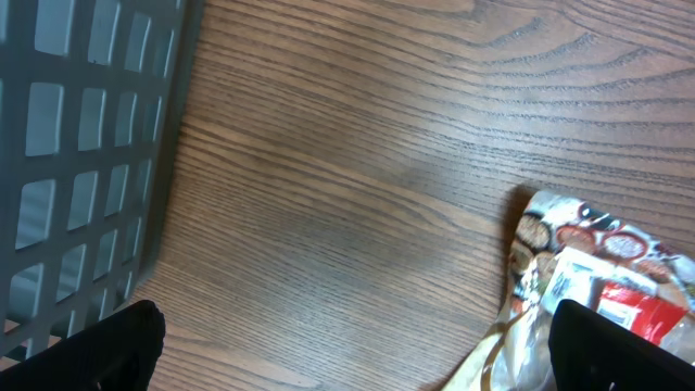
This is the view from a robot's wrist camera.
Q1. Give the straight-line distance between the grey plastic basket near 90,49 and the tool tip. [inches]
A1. roughly 5.8 in

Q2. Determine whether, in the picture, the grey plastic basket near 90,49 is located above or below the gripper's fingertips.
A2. above

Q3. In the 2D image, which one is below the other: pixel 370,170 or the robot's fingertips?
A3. the robot's fingertips

